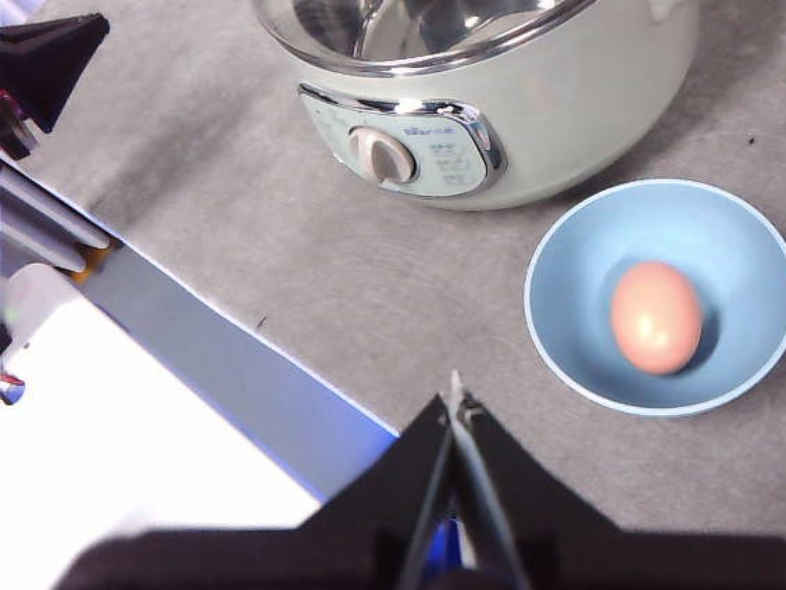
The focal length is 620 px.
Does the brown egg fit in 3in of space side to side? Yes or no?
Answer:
yes
